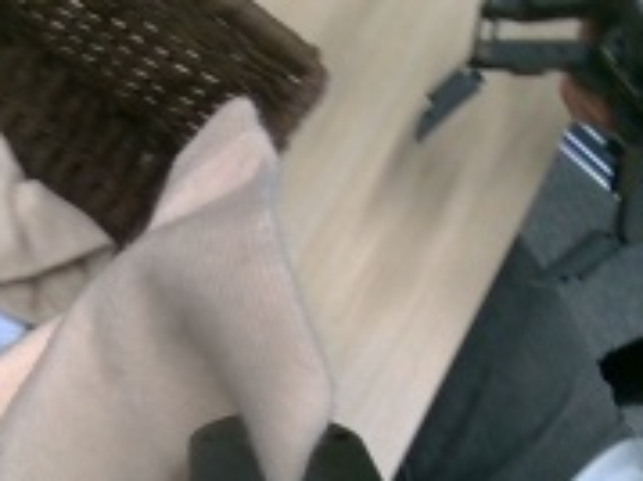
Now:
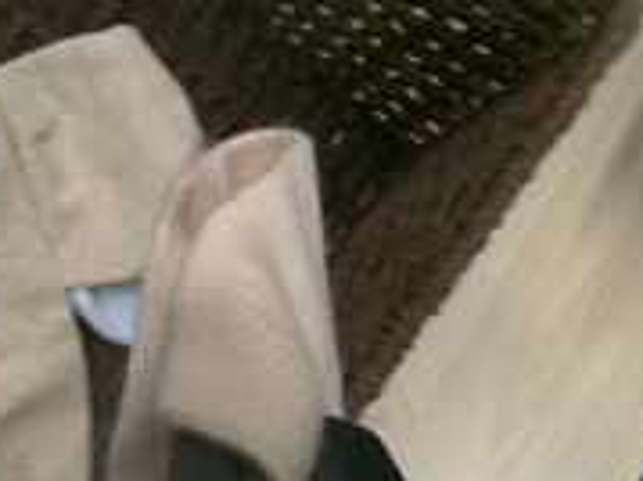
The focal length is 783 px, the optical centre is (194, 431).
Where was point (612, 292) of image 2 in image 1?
[389, 275]
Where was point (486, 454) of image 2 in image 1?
hidden
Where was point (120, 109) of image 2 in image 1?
out of view
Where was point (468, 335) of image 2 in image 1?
hidden
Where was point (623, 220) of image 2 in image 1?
[397, 215]
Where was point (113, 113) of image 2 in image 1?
out of view
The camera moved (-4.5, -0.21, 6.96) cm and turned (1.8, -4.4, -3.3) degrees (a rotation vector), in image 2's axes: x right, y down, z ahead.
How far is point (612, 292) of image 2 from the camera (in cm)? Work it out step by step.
In image 1: (389, 275)
Lens distortion: small
Without the rotation = (389, 275) rotated by (-1.8, 4.4, 3.3) degrees = (461, 311)
Shift in x = 461 − 612 = -151 px
Pixels from centre = 461 − 194 = 267 px
Depth = (focal length × move right − pixels from centre × move ahead) / shift = (783 × (-4.5) − 267 × 6.96) / (-151) = (-3523.5 − 1858.32) / (-151) = -5381.82 / (-151) = 35.6 cm
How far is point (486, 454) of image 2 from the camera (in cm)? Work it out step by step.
In image 1: hidden, so can't triangulate
Estimated depth ≈ 32.6 cm
